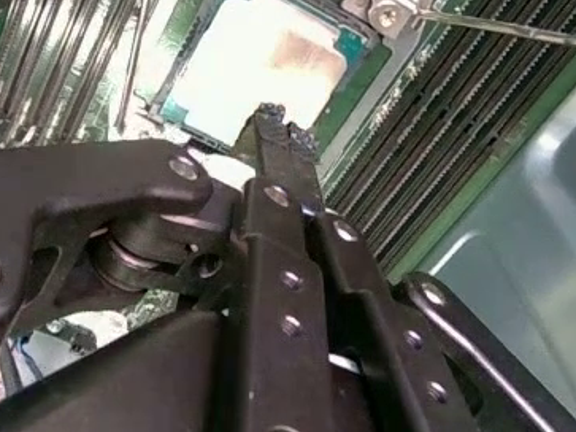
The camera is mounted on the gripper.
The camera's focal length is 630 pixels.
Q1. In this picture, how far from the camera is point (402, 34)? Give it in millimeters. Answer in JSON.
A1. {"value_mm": 193}

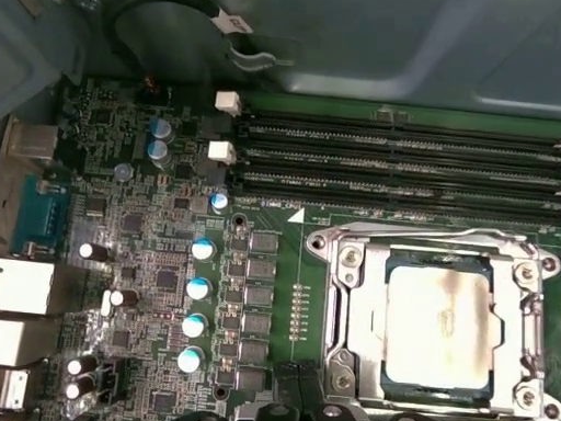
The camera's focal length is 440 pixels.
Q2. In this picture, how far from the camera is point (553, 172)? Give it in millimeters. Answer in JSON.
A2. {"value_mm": 182}

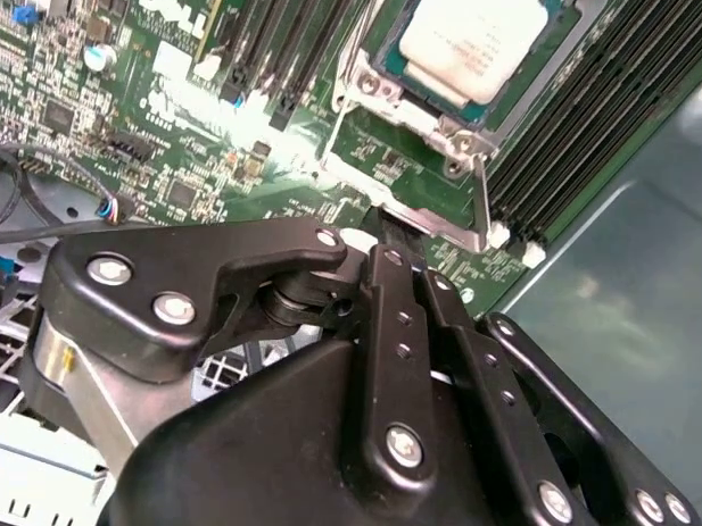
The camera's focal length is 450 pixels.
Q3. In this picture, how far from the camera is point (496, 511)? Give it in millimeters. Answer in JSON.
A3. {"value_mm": 68}

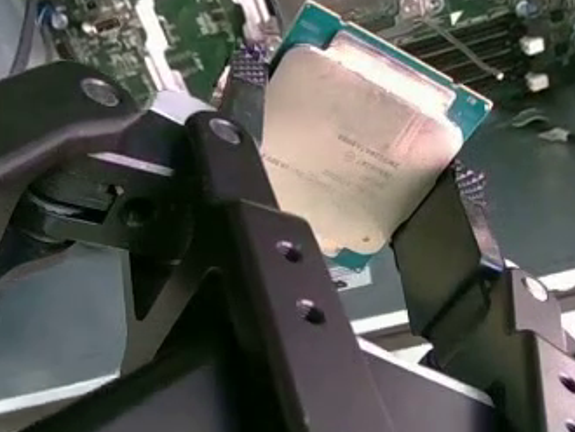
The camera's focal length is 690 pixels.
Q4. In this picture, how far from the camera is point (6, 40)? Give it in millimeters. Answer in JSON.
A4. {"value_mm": 365}

